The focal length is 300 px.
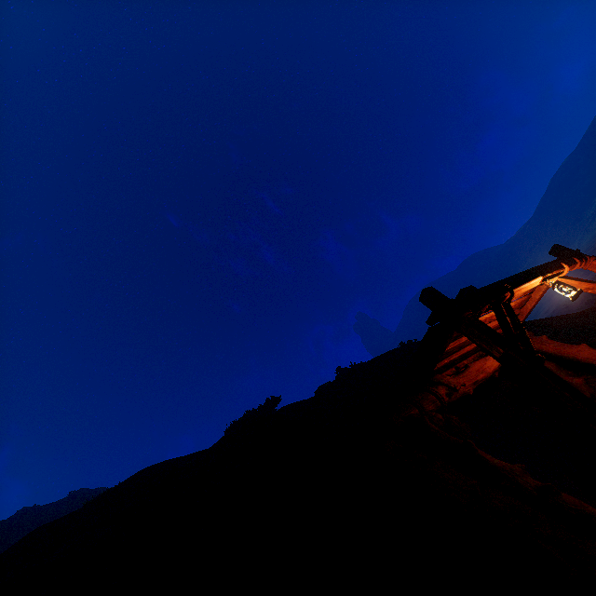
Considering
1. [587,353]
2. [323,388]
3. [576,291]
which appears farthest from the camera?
[323,388]

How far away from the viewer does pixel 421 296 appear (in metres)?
4.50

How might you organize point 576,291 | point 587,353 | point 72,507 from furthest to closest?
point 72,507 > point 587,353 > point 576,291

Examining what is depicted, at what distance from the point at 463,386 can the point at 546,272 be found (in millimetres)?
2561

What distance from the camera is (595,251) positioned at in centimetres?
4547

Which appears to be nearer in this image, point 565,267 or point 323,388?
point 565,267

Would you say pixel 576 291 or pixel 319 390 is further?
pixel 319 390

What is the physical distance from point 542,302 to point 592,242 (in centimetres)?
1302

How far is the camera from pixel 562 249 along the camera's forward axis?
666cm

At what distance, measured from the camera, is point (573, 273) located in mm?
50500

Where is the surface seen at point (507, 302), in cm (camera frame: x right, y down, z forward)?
(331, 7, 472)

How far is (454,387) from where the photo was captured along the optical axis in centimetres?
567

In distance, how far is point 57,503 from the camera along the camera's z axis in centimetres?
2602

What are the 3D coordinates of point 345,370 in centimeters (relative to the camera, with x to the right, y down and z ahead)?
(198, 298, 1231)

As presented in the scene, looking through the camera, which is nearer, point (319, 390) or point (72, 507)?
point (319, 390)

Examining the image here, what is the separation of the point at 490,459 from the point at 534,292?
454 cm

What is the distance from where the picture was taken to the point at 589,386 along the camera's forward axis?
6824 millimetres

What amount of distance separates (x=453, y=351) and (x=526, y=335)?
1.91m

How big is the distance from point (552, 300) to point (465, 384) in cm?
6271

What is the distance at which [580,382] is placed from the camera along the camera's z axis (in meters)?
6.89

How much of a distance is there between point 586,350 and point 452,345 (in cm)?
364

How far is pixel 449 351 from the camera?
18.8ft

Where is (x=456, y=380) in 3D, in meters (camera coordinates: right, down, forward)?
(3.14, 1.63, 5.89)
